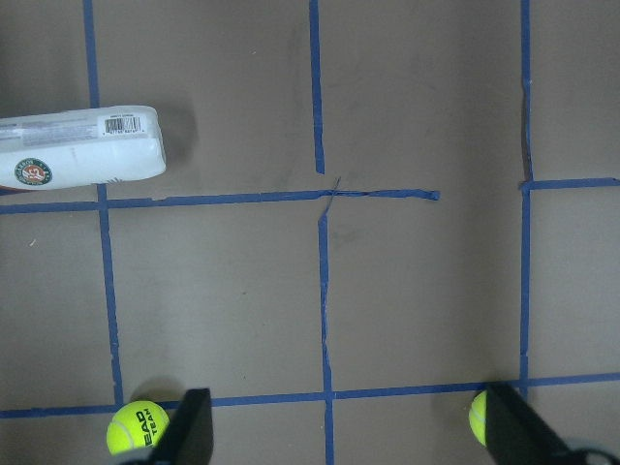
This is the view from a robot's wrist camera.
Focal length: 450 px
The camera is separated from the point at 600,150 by 20.5 in.
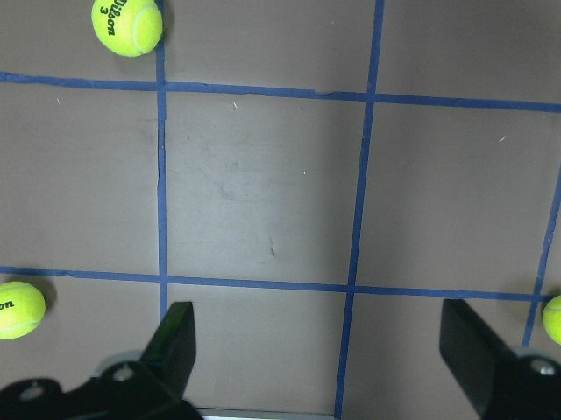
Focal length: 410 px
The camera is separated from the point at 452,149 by 19.0 in.
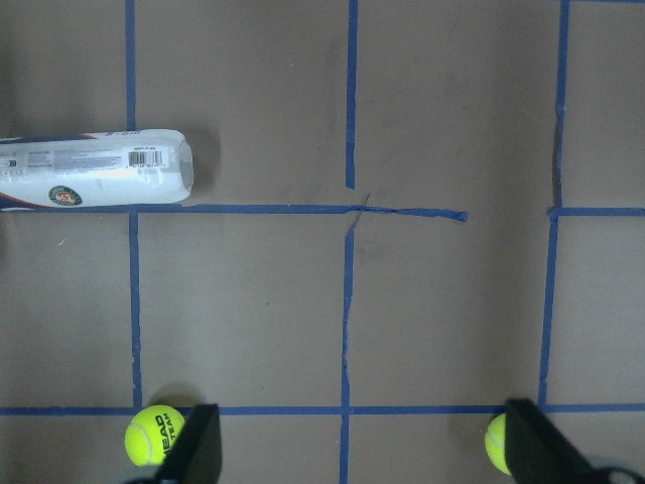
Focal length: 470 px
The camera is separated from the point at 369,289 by 21.4 in.
